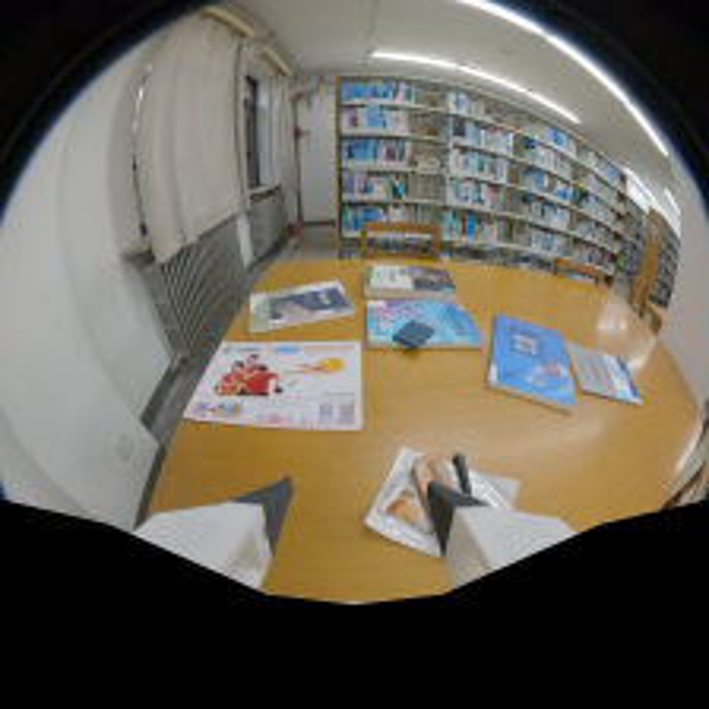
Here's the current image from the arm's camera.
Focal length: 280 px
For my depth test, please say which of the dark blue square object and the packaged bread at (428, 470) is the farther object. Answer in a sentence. The dark blue square object lies farther out.
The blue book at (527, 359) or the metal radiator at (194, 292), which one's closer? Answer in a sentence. The blue book is closest.
